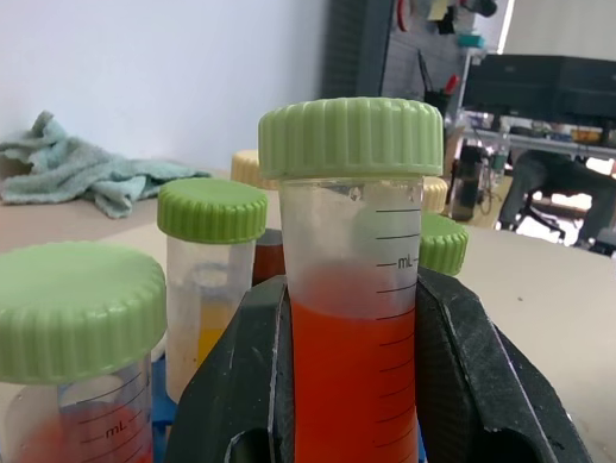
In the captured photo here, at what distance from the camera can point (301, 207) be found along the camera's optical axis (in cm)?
8.2

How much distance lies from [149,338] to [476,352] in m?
0.055

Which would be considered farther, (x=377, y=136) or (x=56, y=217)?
(x=56, y=217)

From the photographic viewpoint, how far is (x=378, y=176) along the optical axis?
0.251 feet

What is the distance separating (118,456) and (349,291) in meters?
0.059

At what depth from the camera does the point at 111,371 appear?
8.0cm

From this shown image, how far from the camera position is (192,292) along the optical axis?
153mm

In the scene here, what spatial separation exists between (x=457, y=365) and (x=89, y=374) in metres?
0.060

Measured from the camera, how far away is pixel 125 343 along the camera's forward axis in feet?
0.260

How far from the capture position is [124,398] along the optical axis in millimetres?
86

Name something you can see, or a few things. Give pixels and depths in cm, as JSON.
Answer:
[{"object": "red test tube", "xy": [353, 352], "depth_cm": 8.1}]

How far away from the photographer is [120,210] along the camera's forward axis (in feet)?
1.621

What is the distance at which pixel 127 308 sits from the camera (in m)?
0.079

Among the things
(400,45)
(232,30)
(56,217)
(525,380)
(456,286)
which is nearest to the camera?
(525,380)

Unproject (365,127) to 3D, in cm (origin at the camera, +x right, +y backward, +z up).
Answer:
(0.9, -7.4, 1.6)

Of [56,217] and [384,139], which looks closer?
[384,139]

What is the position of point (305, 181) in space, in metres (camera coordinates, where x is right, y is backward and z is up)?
(-0.001, -0.080, 0.008)
